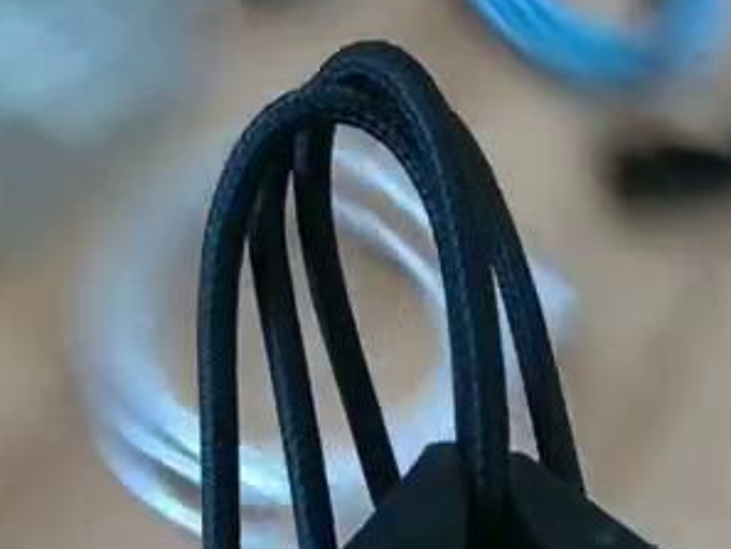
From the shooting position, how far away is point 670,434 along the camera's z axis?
0.297 metres

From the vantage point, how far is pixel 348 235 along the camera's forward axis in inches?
12.54

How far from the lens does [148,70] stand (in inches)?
13.48

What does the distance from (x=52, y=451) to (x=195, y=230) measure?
96 mm

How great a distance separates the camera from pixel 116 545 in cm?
23.9

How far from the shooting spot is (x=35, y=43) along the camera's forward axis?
33.5cm

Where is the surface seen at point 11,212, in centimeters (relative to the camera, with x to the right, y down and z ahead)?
(-12.0, -2.0, 27.9)

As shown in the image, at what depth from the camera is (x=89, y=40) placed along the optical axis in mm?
342

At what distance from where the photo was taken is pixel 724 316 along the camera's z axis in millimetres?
333

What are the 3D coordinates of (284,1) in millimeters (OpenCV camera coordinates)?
(-37, -126, 383)

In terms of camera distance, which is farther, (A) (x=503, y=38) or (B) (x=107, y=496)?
(A) (x=503, y=38)

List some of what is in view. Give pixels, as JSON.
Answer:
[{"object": "black cable", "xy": [363, 264]}]

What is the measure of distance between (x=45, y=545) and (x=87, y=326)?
7.5 cm

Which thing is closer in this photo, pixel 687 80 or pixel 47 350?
pixel 47 350

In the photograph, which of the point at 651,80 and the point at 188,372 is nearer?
the point at 188,372

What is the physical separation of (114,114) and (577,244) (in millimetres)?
196

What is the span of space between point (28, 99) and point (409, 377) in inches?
7.12

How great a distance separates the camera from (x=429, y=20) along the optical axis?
15.67 inches
